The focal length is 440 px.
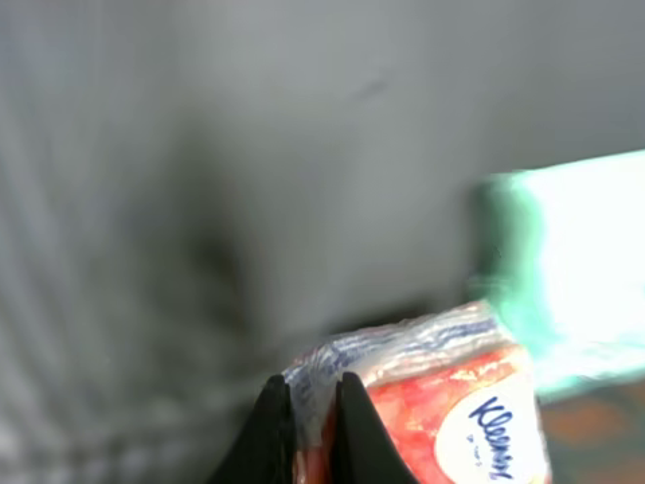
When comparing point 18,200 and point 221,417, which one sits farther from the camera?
point 221,417

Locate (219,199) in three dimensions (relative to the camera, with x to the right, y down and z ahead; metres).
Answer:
(-0.027, -0.011, 0.115)

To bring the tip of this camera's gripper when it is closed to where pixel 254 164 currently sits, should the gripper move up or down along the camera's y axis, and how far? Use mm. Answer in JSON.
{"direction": "up", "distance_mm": 54}

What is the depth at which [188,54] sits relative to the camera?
4.00 inches

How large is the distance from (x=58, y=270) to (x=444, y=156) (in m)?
0.108

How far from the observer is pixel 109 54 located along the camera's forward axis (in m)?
0.099

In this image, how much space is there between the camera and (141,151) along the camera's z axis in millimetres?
107

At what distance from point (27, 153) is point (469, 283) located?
0.415 ft

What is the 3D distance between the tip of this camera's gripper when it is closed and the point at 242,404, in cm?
5.0

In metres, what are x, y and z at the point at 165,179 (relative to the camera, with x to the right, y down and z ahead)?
(-0.040, -0.016, 0.110)

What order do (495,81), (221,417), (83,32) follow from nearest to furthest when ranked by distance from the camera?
(83,32), (495,81), (221,417)

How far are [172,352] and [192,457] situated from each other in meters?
0.039

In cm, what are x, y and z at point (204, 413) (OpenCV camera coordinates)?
(-3.7, 5.3, 13.5)

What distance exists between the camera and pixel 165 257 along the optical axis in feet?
0.385

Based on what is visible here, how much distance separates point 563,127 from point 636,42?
0.029m

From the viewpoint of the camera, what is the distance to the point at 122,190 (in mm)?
109

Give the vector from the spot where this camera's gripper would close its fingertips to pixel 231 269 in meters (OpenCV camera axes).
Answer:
(-0.024, -0.026, 0.027)

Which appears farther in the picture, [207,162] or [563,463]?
[563,463]

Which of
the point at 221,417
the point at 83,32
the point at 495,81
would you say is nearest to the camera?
the point at 83,32

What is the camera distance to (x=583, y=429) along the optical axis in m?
0.140

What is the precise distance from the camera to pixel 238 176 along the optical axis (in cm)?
11.3

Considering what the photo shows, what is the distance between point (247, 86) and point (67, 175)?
0.049 m

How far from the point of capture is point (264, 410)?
75 millimetres

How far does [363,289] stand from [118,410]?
0.082 m

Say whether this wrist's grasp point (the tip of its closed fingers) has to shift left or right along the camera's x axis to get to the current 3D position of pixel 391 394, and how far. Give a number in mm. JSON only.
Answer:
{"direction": "right", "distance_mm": 17}

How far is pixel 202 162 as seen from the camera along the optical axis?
110 mm
